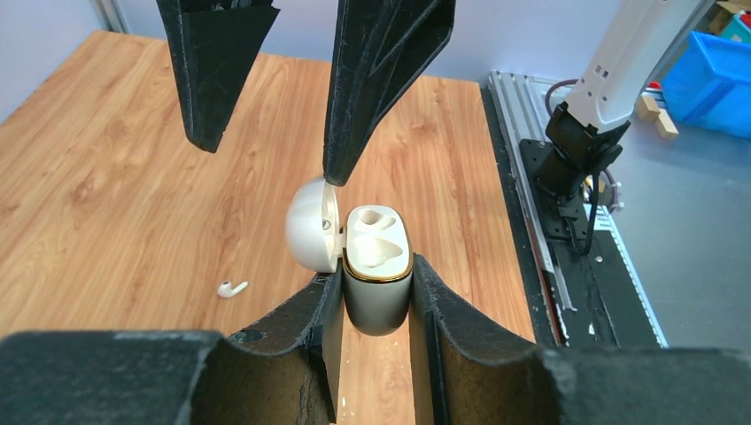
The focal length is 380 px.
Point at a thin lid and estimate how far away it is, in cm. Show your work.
Position in the image: (311, 229)
Edge pixels: (285, 227), (338, 223)
Size in pixels = sqrt((338 - 285)**2 + (227 - 223)**2) = 53 px
Real size ~ 1.7 cm
Distance from the camera = focal length * real size / size in pixels = 380 * 1.7 / 53 = 12.2 cm
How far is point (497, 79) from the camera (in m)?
0.76
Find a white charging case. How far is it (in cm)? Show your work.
Position in the image: (371, 247)
Edge pixels: (303, 187), (407, 304)
Size in pixels = sqrt((407 - 303)**2 + (304 - 187)**2) = 157 px
Real size ~ 5.0 cm
Distance from the camera = focal length * real size / size in pixels = 380 * 5.0 / 157 = 12.1 cm
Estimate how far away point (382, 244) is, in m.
0.11
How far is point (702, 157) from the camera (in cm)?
70.1
